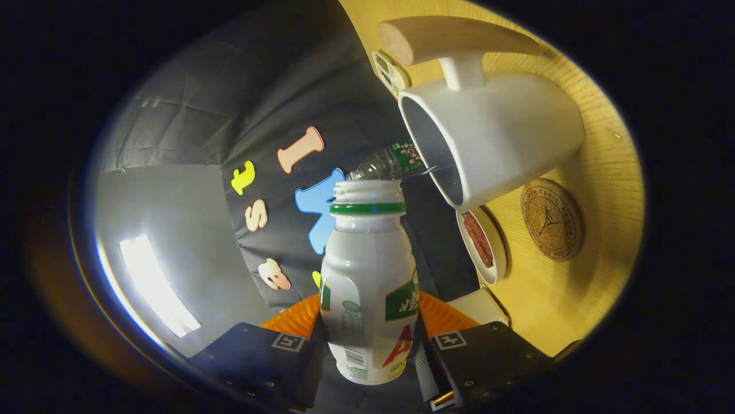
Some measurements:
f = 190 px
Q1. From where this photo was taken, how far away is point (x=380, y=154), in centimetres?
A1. 34.2cm.

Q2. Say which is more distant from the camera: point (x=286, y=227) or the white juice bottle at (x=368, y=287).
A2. Point (x=286, y=227).

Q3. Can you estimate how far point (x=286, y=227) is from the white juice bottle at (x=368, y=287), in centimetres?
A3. 92.6cm.

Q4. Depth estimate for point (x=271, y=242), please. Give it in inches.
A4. 36.5in.

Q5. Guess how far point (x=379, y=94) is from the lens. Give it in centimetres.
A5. 67.5cm.

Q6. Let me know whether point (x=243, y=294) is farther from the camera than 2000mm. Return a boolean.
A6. False

